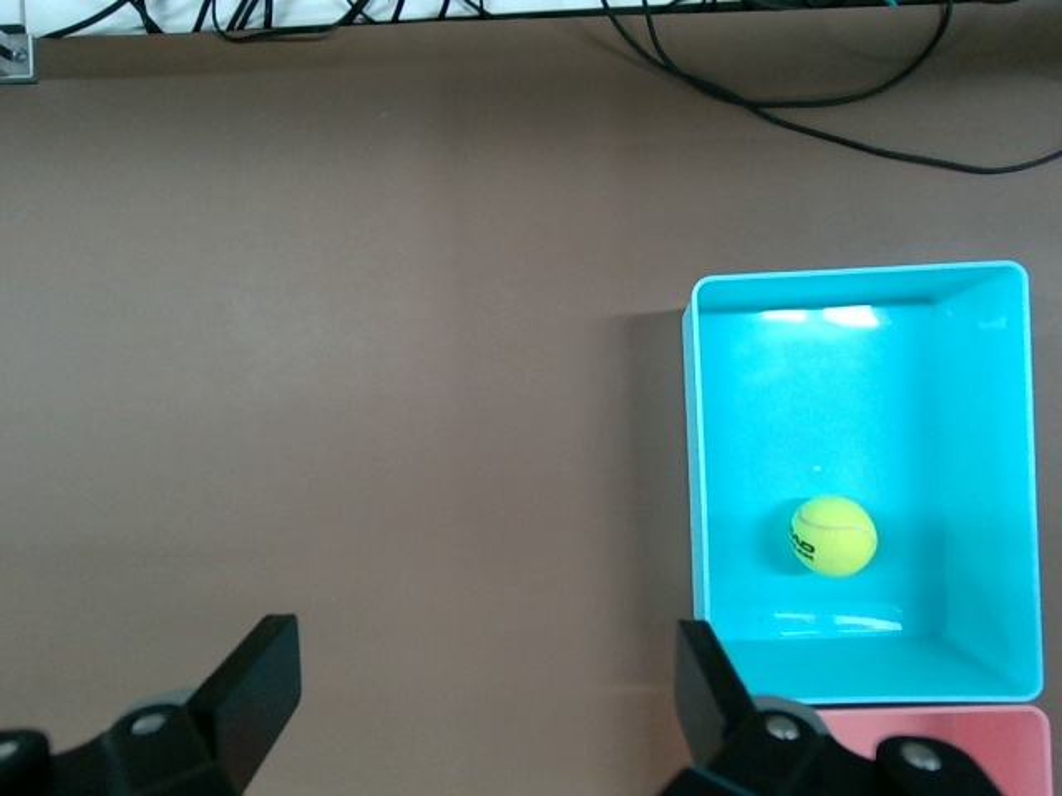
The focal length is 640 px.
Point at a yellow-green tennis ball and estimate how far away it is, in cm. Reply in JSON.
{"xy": [835, 534], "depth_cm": 50.2}
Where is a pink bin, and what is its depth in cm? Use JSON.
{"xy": [1008, 738], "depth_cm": 49.8}
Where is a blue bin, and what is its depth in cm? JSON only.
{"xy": [872, 385], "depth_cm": 56.1}
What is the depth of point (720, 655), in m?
0.129
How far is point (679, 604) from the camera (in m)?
0.571
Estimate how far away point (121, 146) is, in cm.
60.1
